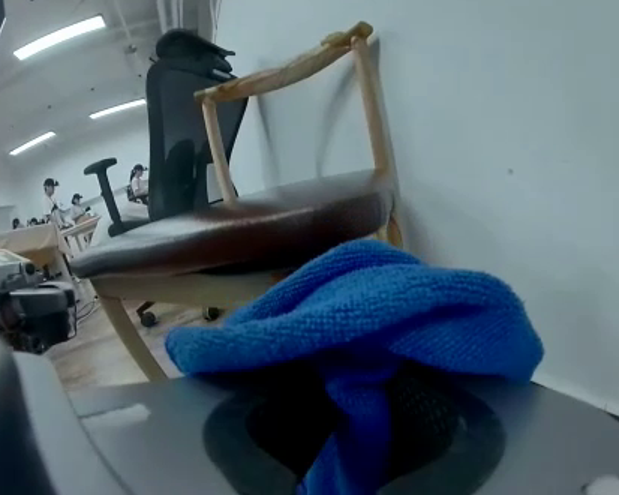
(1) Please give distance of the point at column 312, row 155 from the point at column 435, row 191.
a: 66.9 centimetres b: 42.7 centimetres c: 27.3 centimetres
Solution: b
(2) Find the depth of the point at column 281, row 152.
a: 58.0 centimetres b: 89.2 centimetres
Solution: b
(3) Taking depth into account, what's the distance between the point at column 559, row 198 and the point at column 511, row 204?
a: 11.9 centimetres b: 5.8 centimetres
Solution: b
